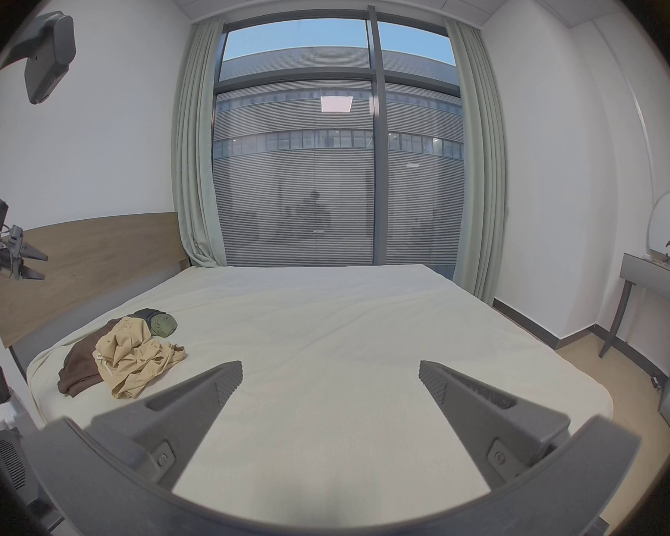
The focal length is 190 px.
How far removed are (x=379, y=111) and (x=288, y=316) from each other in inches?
60.86

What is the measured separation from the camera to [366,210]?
1.546 metres

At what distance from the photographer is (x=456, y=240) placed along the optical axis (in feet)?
4.935

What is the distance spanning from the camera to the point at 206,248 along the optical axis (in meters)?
1.366

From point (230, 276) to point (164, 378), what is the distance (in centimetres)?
89.3

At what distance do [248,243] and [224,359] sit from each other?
4.073 feet

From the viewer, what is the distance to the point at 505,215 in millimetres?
1282

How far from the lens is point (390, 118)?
1258mm

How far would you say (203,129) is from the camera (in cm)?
110.3

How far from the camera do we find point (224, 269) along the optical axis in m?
1.351

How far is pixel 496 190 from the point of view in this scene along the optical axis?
122.7cm

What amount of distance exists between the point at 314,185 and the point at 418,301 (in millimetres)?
1155

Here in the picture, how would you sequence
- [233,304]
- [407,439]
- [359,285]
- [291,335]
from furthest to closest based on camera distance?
[359,285], [233,304], [291,335], [407,439]

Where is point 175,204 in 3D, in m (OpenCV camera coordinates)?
(-1.247, -0.500, 1.199)

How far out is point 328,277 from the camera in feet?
3.914

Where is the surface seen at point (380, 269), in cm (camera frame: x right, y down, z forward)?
(32.0, 1.1, 135.4)

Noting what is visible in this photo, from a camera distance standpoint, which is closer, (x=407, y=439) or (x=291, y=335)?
(x=407, y=439)

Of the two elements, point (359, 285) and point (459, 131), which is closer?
point (359, 285)

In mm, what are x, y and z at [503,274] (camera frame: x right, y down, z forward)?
(1449, 56, 1346)

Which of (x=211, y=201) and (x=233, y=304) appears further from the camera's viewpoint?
(x=211, y=201)

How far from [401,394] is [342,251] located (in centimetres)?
132.3

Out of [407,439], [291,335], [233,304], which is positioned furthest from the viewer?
[233,304]

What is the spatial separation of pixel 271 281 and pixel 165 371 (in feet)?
2.533
